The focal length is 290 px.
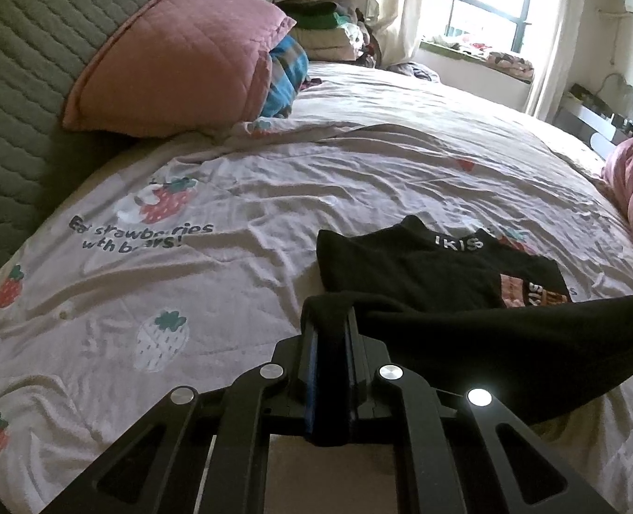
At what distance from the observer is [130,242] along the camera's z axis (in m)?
0.35

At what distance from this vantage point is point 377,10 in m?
1.76

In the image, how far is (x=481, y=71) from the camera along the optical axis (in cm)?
201.2

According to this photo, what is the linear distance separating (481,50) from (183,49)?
2.97 metres

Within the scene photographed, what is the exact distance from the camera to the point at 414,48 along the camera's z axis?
6.042 feet

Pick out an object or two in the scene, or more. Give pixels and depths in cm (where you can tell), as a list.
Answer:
- small black garment (427, 273): 33.6 cm
- grey quilted headboard (9, 91)
- pink pillow (181, 54): 42.6 cm
- strawberry-print bedsheet (237, 212): 39.8 cm
- blue striped cloth (286, 77): 63.5 cm

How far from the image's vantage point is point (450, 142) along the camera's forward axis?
670mm

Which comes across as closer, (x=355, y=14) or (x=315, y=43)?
(x=315, y=43)

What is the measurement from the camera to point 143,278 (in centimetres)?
30.6

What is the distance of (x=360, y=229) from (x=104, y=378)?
375mm

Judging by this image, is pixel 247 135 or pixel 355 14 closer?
pixel 247 135

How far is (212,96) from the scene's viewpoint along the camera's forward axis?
48.2 centimetres

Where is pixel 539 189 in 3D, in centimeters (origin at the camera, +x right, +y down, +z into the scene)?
(54.3, -16.3, 53.2)

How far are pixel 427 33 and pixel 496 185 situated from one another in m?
2.57

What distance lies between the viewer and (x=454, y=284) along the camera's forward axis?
1.064 feet

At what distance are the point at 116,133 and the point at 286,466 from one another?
0.69 metres

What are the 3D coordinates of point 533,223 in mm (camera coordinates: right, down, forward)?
(425, -64, 445)

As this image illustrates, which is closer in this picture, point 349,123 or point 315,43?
point 349,123
